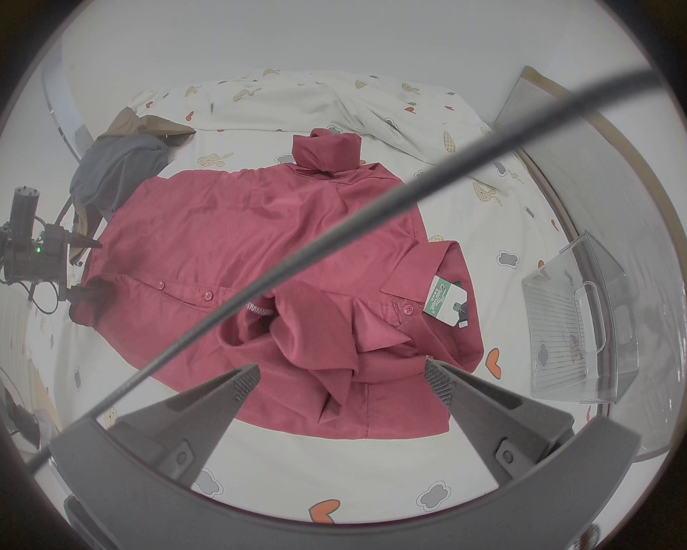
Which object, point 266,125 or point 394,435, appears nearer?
point 394,435

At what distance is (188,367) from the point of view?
159 millimetres

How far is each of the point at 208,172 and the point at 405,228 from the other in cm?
36.9

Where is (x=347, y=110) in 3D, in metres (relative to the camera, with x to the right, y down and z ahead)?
(0.011, -0.378, 0.339)

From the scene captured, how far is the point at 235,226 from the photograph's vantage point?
24.2 cm

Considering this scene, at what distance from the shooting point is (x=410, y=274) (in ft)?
0.717

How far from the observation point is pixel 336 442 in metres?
0.152

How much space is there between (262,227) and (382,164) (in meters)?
0.268

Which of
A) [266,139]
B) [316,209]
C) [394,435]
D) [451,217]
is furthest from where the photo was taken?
[266,139]

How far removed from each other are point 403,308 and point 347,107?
1.462 ft

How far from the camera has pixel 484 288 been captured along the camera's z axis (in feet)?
0.789

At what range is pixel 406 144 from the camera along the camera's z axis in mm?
345

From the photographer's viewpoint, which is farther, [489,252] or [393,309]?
[489,252]

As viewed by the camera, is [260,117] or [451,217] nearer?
[451,217]

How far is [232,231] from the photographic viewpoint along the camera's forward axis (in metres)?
0.239

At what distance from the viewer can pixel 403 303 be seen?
0.211 meters

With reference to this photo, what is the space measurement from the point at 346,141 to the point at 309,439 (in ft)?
1.287

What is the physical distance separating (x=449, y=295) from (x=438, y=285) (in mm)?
19

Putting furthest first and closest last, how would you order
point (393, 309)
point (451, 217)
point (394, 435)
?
1. point (451, 217)
2. point (393, 309)
3. point (394, 435)

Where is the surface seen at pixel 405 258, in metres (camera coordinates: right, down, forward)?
(0.082, -0.022, 0.234)

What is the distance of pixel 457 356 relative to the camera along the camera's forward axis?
182mm

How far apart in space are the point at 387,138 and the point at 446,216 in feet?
0.741

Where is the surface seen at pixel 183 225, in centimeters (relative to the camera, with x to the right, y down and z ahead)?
(-25.6, -8.0, 23.4)
